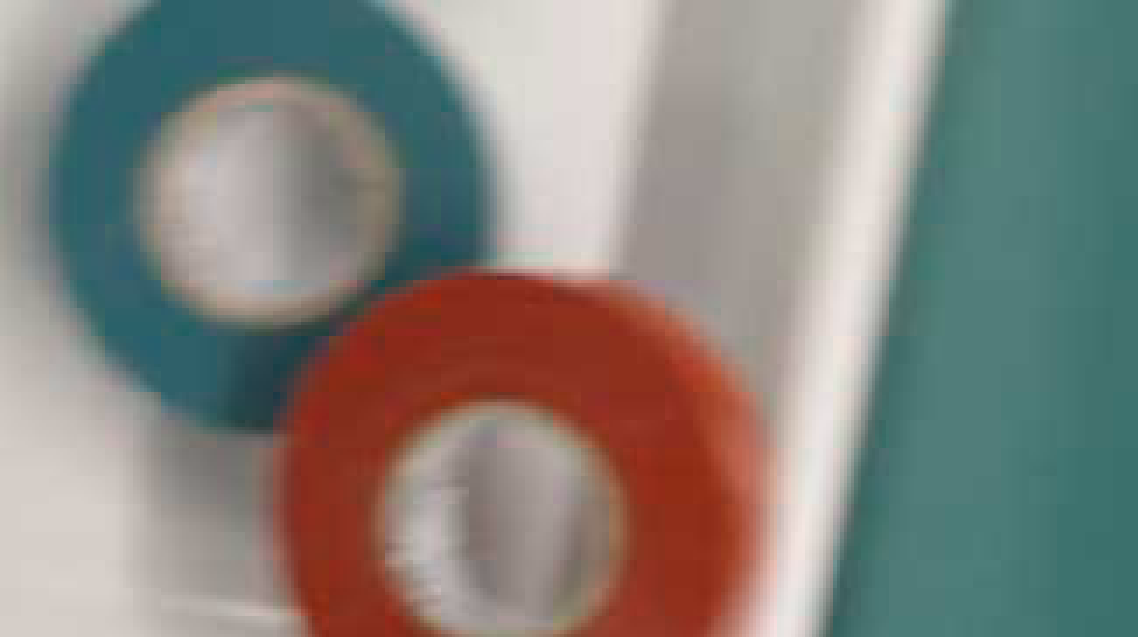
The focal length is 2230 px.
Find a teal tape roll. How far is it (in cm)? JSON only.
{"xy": [239, 33], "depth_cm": 33.9}
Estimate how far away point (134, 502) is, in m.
0.370
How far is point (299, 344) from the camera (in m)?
0.347
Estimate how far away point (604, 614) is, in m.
0.321
